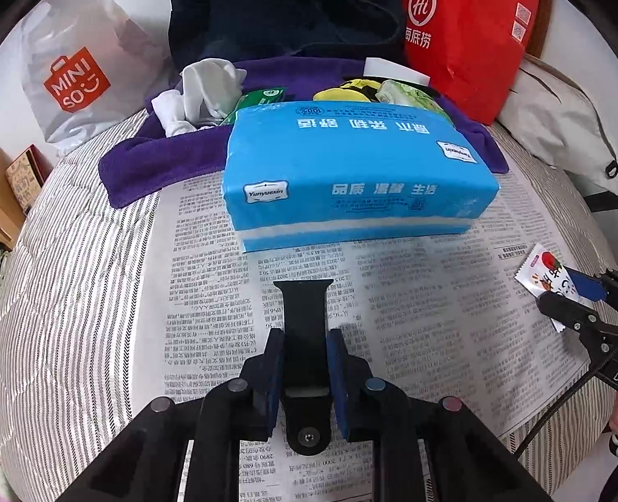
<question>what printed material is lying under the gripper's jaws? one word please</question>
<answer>newspaper</answer>
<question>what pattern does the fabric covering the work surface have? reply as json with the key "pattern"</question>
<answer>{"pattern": "stripes"}</answer>
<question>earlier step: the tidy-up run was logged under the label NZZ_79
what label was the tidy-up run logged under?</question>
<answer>it was NZZ_79</answer>
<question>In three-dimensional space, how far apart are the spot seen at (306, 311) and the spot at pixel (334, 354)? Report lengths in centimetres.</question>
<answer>3.7 centimeters</answer>
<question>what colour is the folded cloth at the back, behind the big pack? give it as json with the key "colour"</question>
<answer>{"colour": "purple"}</answer>
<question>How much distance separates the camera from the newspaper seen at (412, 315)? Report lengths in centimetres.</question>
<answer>12.9 centimeters</answer>
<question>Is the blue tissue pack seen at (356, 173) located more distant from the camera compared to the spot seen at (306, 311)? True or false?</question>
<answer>False</answer>
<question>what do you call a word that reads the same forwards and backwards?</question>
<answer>a palindrome</answer>
